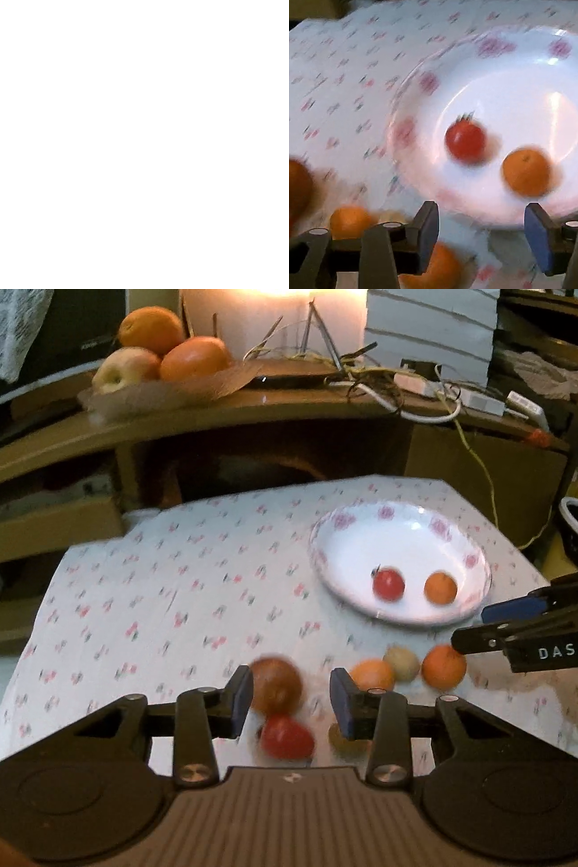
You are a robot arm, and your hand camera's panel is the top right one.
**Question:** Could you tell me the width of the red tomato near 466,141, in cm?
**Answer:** 3.0

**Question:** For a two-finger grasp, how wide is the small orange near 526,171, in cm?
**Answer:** 3.1

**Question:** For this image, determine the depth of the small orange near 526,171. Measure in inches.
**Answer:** 7.7

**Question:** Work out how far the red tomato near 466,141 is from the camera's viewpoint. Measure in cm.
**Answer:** 22.0

